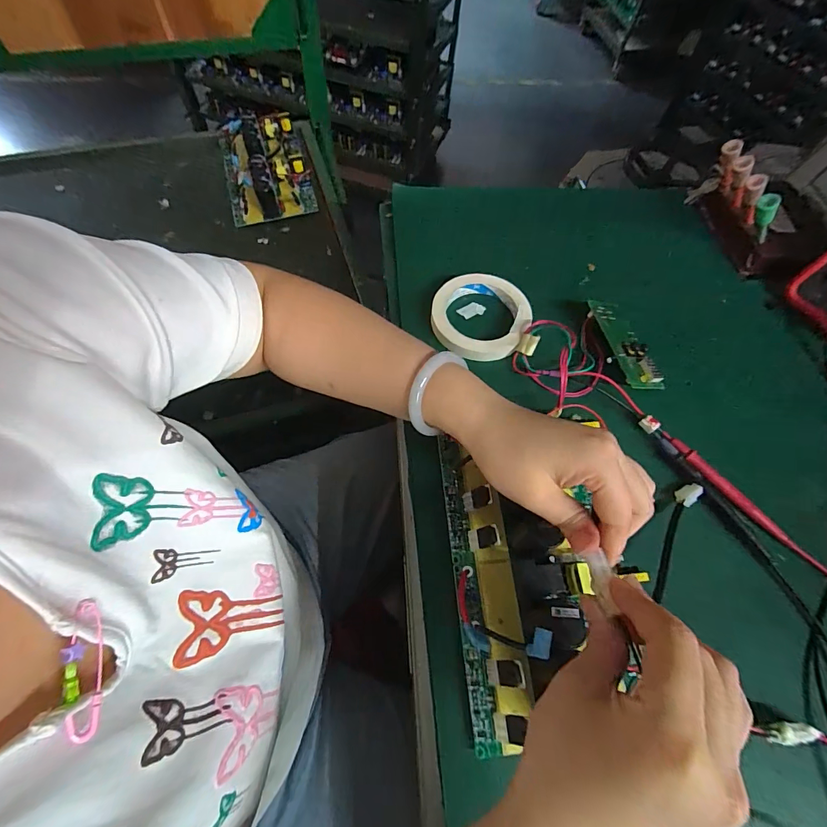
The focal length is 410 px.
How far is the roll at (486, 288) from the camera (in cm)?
42.4
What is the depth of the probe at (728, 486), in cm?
35.6
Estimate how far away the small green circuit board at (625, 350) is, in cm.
41.1
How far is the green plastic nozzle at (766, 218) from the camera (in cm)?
44.8
